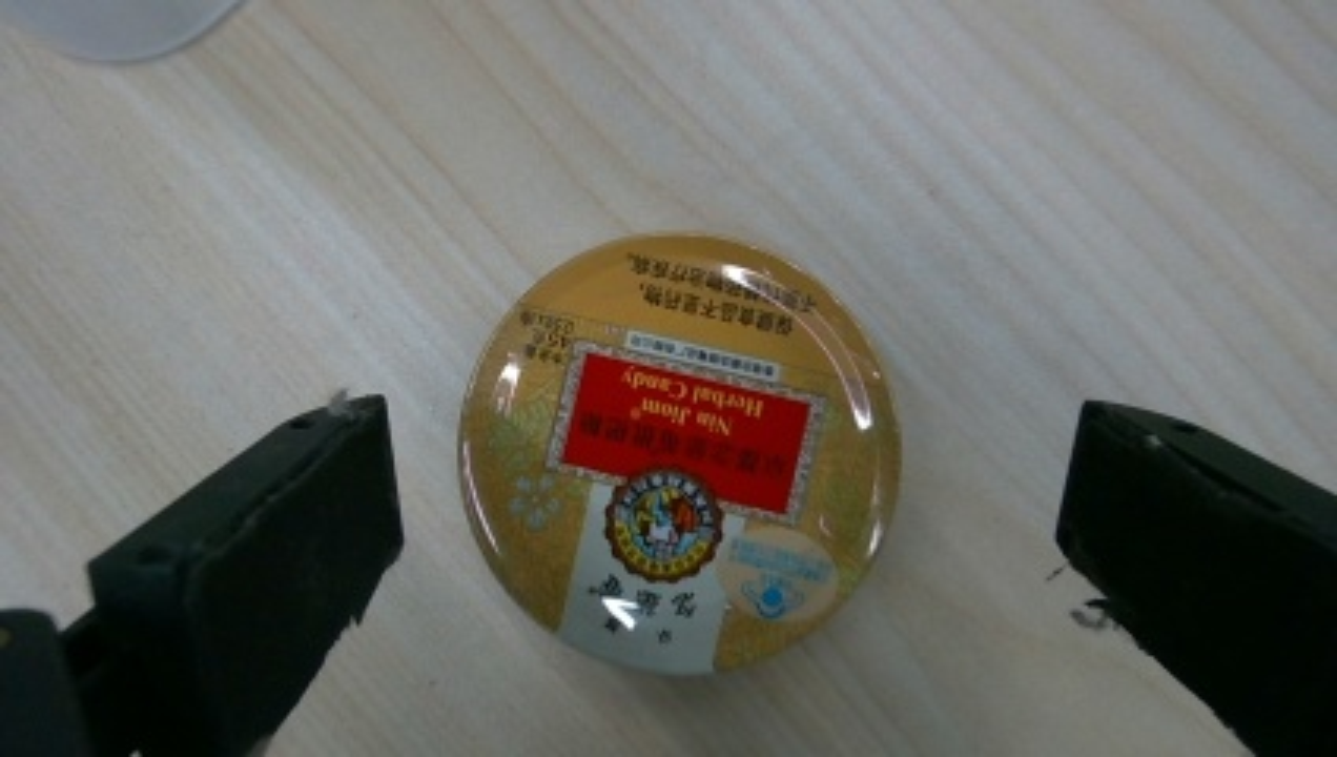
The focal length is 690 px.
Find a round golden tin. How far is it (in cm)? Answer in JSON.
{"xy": [679, 436], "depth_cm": 11.1}
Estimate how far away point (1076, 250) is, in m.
0.129
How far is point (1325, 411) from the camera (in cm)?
12.7
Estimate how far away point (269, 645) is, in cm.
6.4
